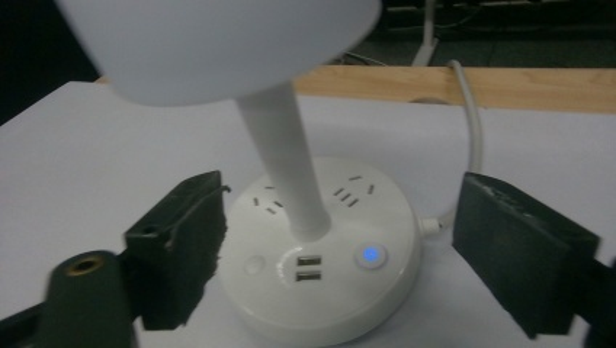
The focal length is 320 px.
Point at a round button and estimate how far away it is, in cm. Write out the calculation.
Pixel: (371, 251)
Edges: (355, 256), (387, 256)
Size in the image = 387 - 355 = 32 px
Physical size ≈ 1.6 cm
Distance = focal length × physical size / size in the image = 320 × 1.6 / 32 = 16.0 cm
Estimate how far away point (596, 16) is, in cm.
160.0
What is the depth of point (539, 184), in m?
0.207
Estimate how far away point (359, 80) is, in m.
0.377
